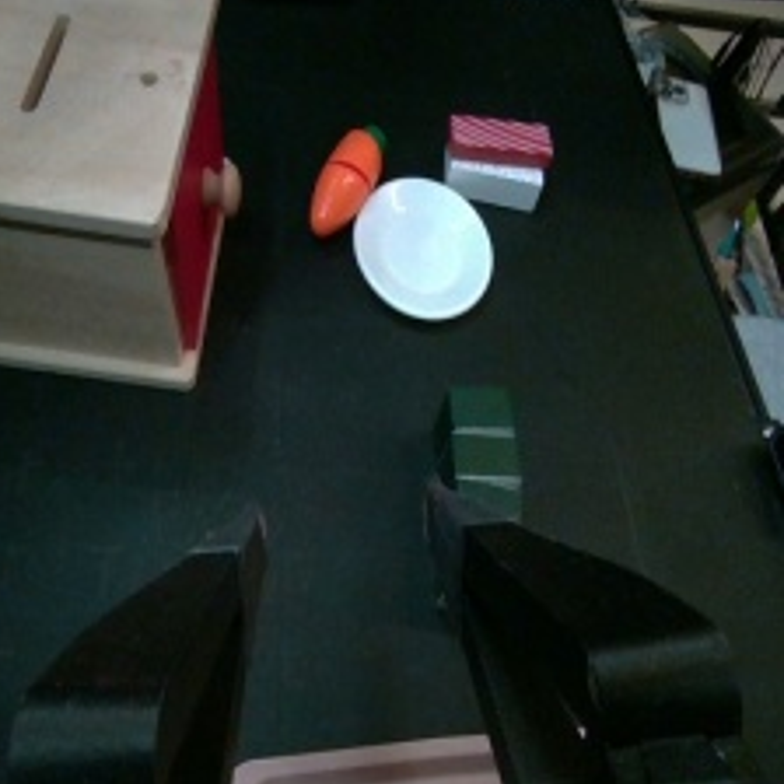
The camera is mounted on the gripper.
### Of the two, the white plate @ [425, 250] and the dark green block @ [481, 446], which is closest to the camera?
The dark green block.

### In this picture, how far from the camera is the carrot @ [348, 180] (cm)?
Roughly 41.4cm.

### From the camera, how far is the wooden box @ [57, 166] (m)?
Roughly 0.265m.

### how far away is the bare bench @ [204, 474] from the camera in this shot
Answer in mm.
Roughly 333mm.

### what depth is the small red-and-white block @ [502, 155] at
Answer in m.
Roughly 0.438m.

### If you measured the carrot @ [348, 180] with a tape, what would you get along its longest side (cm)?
Roughly 8.6cm.

